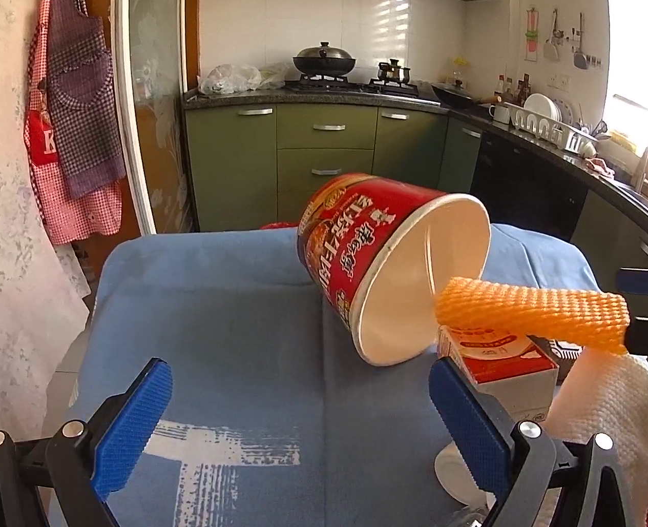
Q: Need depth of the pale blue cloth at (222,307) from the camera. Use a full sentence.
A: The camera sees the pale blue cloth at (222,307) at a depth of 0.26 m.
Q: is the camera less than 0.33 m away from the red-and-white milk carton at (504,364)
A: Yes.
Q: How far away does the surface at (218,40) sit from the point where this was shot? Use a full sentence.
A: The distance between the lens and the surface at (218,40) is 1.37 m.
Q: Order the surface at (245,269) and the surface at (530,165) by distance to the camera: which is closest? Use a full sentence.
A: Looking at the surface at (245,269) and the surface at (530,165), what sits nearer the lens is the surface at (245,269).
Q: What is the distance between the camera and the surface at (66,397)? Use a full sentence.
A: The z-distance from the camera to the surface at (66,397) is 0.72 m.
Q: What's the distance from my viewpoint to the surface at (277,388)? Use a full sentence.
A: The surface at (277,388) appears at a camera distance of 0.21 m.
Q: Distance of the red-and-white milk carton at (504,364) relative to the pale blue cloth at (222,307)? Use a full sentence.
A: The actual distance between the pale blue cloth at (222,307) and the red-and-white milk carton at (504,364) is close to 0.22 m.
